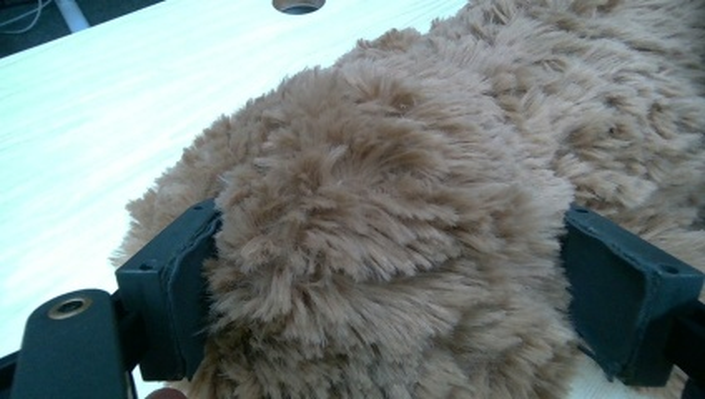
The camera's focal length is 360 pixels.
**I'd like the distance from the camera to the bear at (391, 218).**
66 millimetres.

**I'd like the distance from the camera to pixel (188, 73).**
280 millimetres.

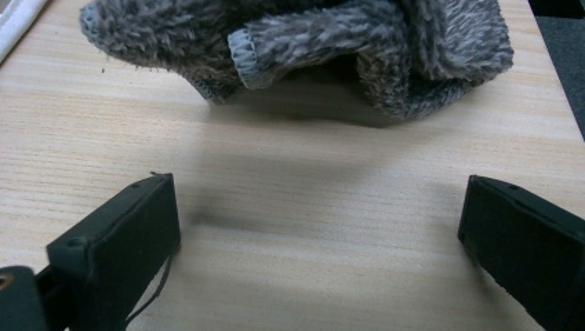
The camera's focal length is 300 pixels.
**I'd like the distance from the camera to pixel (275, 261).**
96 millimetres.

**I'd like the distance from the camera to the grey fuzzy cloth at (304, 47).**
77 millimetres.

